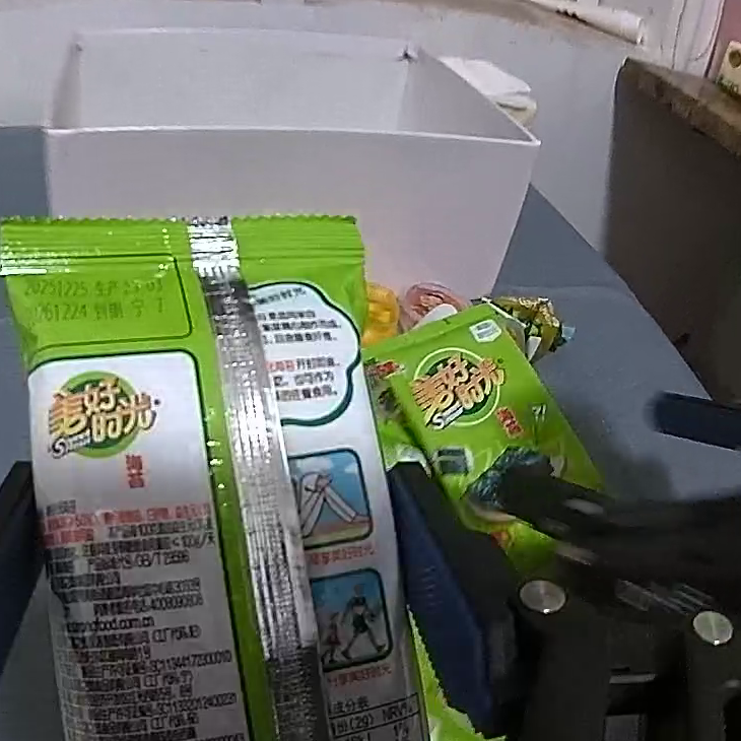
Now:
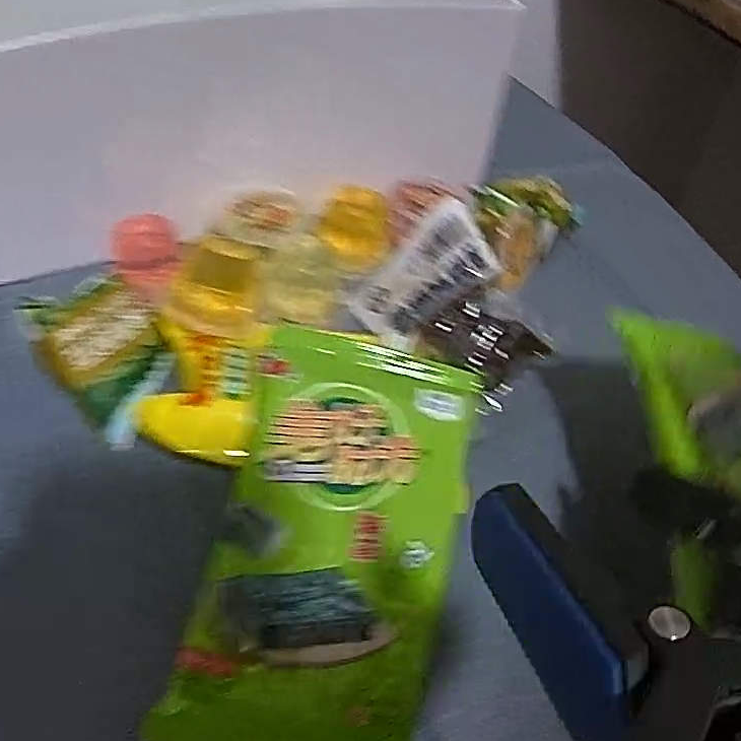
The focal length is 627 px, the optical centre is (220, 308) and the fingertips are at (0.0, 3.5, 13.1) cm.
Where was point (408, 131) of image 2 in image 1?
[433, 245]
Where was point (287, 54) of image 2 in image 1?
[331, 171]
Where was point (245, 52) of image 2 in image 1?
[296, 165]
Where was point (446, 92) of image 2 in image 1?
[464, 217]
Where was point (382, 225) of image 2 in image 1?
[393, 321]
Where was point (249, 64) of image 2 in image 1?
[299, 175]
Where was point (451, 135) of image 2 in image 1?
[468, 253]
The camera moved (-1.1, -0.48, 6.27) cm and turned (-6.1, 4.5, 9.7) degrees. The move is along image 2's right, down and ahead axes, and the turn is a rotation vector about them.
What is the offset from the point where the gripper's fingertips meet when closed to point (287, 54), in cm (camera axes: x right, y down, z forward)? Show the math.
In image 1: (331, 171)
Lens distortion: large, but it has little effect on this depth
With the camera's turn undone = (331, 171) rotated by (6.1, -4.5, -9.7) degrees = (253, 88)
Parallax in x = 253 - 287 = -34 px
Pixels from centre = 253 - 220 = 33 px
Depth = (focal length × move right - pixels from centre × move ahead) / parallax = (627 × (-1.1) - 33 × 6.27) / (-34) = (-689.7 - 206.91) / (-34) = -896.61 / (-34) = 26.4 cm
Right of the camera ≈ 3.0 cm
Down from the camera ≈ -11.4 cm
From the fingertips = (right, down, depth) - fingertips = (3.0, -11.4, 26.4) - (0.0, 3.5, 13.1) = (3.0, -14.9, 13.3) cm
Is that point where the fingertips would close? no
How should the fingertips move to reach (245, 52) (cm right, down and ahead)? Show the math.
In image 1: (296, 165)
Lens distortion: too large to triangulate
Depth by eye ≈ 25.3 cm
Right of the camera ≈ 1.1 cm
Down from the camera ≈ -11.0 cm
From the fingertips = (right, down, depth) - fingertips = (1.1, -11.0, 25.3) - (0.0, 3.5, 13.1) = (1.1, -14.5, 12.2) cm
Is that point where the fingertips would close? no
